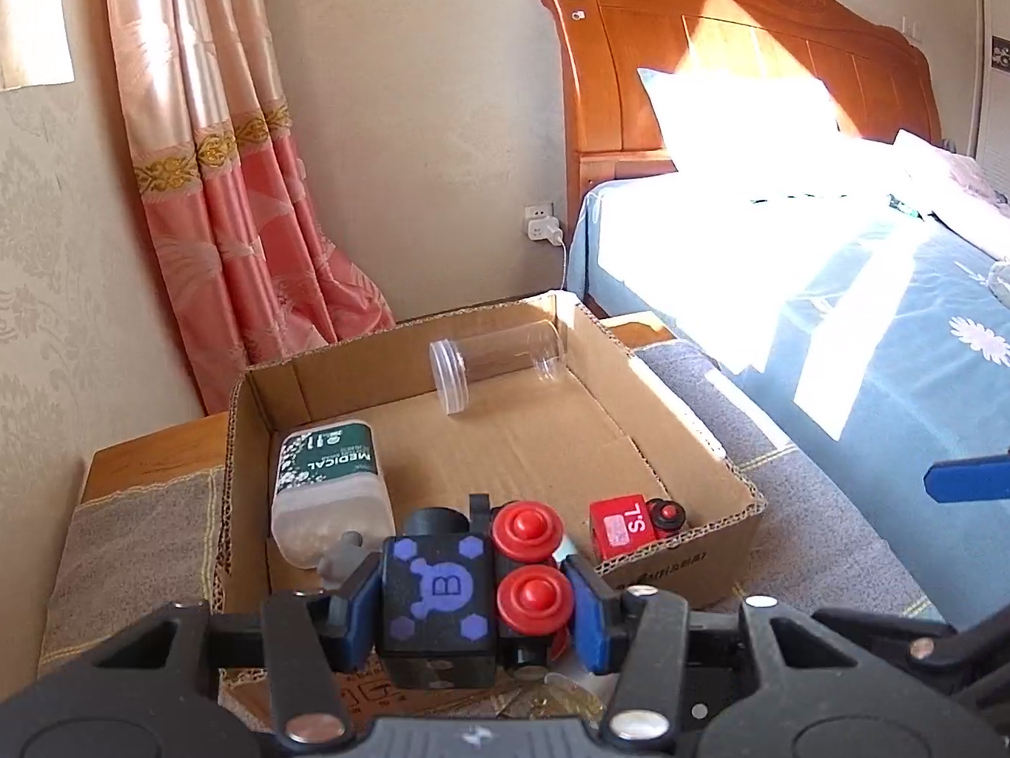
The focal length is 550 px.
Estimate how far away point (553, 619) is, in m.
0.12
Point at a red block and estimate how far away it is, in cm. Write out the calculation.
Position in the image: (623, 525)
Opposite edges: (593, 533), (650, 518)
Size in the image = √((650 - 593)² + (533 - 518)²) = 59 px
True size ≈ 3.1 cm
Distance from the camera = focal length × true size / size in the image = 550 × 3.1 / 59 = 28.9 cm
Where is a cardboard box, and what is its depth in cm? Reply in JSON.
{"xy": [675, 574], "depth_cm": 23.0}
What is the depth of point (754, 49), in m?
1.14
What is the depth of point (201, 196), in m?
0.67
